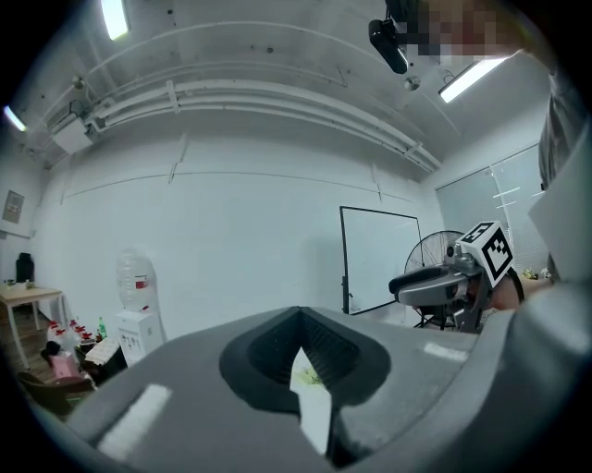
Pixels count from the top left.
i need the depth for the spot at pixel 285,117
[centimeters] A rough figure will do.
Roughly 153 centimeters.
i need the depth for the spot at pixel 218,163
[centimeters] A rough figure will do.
Roughly 118 centimeters.
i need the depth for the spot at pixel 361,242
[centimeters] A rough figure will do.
Roughly 108 centimeters.
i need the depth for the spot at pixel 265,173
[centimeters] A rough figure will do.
Roughly 129 centimeters.
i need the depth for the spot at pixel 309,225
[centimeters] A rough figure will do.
Roughly 132 centimeters.
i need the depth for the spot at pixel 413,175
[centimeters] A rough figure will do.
Roughly 212 centimeters.
